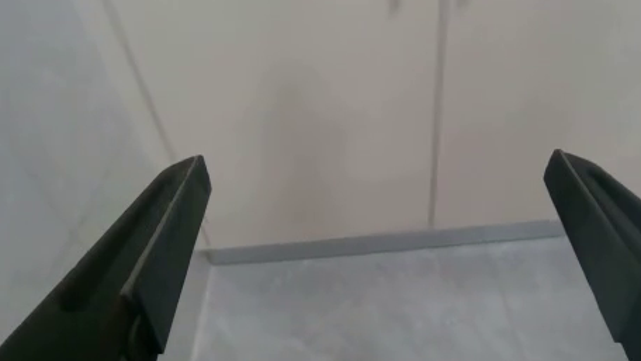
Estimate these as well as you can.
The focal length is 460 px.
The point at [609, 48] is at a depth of 61.1 cm.
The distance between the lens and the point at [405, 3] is 56.4 cm.
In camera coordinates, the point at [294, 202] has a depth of 76.6 cm.
